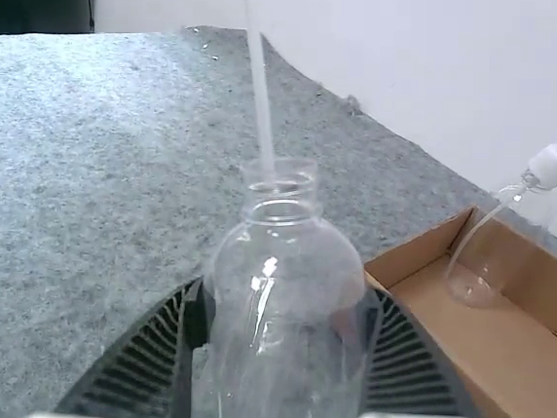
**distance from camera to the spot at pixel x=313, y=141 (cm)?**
46.8 cm

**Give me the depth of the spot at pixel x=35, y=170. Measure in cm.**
33.1 cm

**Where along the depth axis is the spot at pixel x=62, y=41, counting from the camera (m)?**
0.509 m

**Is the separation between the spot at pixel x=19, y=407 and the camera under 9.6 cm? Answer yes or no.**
no

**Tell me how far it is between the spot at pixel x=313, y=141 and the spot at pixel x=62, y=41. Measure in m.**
0.314 m

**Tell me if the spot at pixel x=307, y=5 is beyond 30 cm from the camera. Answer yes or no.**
yes

